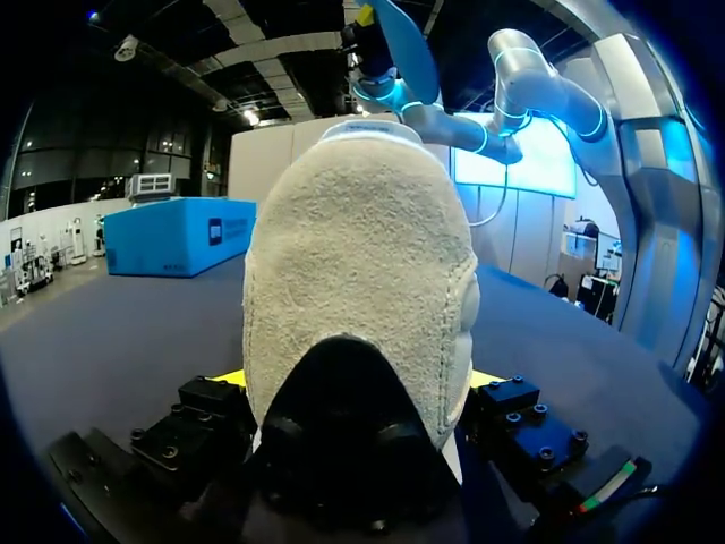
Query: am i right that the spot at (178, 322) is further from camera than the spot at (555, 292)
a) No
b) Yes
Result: a
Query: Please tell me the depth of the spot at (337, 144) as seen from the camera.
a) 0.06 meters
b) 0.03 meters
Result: a
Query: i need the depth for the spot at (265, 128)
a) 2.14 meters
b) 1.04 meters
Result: a
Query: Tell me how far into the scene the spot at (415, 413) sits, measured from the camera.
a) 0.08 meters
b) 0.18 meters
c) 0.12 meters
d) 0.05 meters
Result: d
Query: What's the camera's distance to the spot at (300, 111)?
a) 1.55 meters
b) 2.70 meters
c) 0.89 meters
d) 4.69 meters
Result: d
